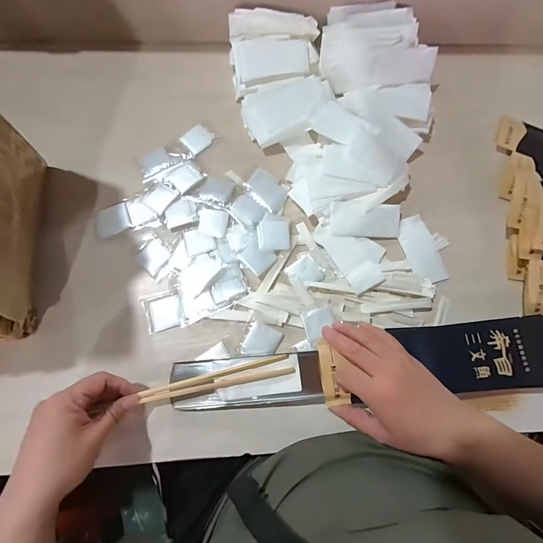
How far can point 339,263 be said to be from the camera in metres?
0.400

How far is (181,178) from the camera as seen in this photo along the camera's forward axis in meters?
0.434

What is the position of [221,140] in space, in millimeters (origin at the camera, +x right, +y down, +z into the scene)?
(-74, -197, 455)

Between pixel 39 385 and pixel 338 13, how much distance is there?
645 millimetres

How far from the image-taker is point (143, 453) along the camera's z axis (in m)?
0.343

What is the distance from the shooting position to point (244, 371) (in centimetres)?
35.8

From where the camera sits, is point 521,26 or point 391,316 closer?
point 391,316

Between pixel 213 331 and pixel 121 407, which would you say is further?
pixel 213 331

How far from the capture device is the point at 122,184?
1.404 feet

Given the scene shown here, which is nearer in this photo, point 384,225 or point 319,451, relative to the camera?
point 319,451

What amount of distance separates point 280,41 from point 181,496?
0.626 meters

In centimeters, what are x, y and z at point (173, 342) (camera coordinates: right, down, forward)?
(-12.3, 8.9, 37.9)

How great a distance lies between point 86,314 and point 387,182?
0.437 meters

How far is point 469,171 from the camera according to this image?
46.4cm

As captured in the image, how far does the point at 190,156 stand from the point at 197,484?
1.435 ft

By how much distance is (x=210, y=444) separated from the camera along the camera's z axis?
0.377 metres

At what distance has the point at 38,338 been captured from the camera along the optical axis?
37.6 centimetres

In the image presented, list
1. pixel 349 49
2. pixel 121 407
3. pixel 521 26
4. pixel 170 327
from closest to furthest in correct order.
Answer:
1. pixel 121 407
2. pixel 170 327
3. pixel 349 49
4. pixel 521 26

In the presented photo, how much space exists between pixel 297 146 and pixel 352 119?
8.5cm

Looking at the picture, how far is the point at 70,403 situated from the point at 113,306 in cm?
13.4

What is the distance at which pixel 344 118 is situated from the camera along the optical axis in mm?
416

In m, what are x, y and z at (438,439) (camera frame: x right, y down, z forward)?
(0.150, 0.152, 0.273)

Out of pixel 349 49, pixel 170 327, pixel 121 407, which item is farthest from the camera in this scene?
pixel 349 49
